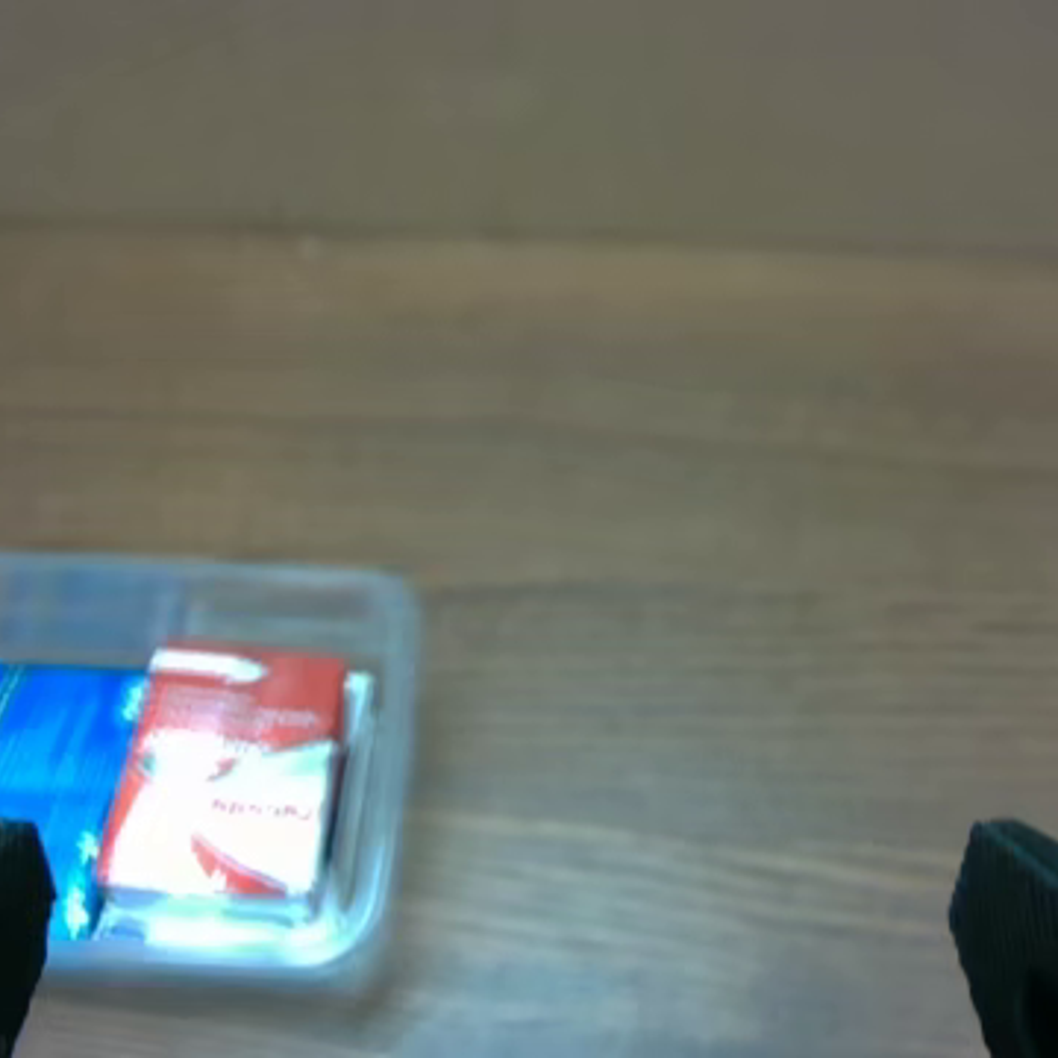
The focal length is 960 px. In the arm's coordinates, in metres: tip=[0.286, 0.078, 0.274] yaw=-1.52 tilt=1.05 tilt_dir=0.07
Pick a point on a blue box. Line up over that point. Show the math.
Blue box: at (36, 747)
Where the gripper would land: below the picture
Gap right in the picture ≈ -0.184 m
Gap up in the picture ≈ 0.117 m
Picture right, in the arm's axes = (cos(yaw), sin(yaw)) = (cos(-1.52), sin(-1.52)) = (0.051, -0.999)
Picture up, in the arm's axes = (-sin(yaw), cos(yaw)) = (0.999, 0.051)
Move = gap right × picture right + gap up × picture up = -0.184 × (0.051, -0.999) + 0.117 × (0.999, 0.051) = (0.107, 0.190) m
New position = tip + move = (0.286, 0.078) + (0.107, 0.190) = (0.393, 0.268) m
Distance to move = √(0.107² + 0.190²) = 0.218 m
Lined up before moving (within 0.02 m)? 0.218 ≥ 0.02, so no
